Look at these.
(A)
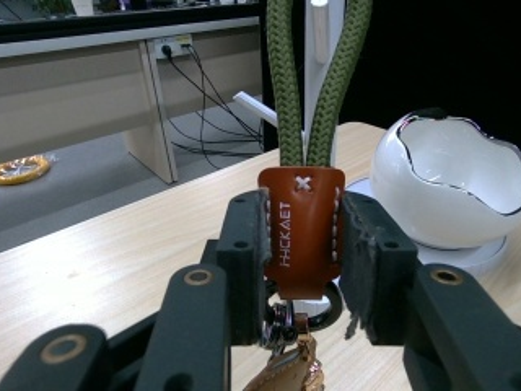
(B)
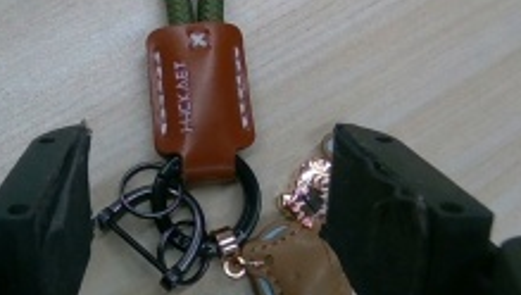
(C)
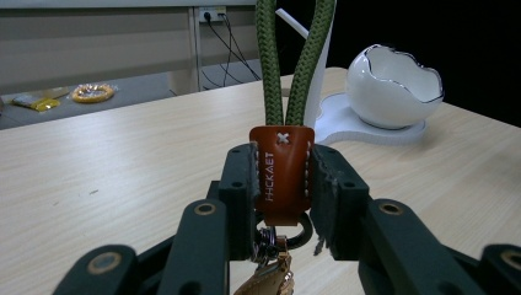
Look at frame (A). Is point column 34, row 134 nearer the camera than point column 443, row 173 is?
no
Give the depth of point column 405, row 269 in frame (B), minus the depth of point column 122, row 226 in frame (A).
-31.0 cm
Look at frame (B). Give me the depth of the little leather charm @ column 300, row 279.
13.3 cm
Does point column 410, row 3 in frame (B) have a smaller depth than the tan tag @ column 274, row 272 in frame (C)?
no
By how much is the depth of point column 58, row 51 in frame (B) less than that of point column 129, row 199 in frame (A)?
154.1 cm
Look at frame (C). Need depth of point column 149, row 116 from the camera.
42.1 cm
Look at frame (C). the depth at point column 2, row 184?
27.4 cm
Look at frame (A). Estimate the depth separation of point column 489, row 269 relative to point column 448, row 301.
24.1 cm
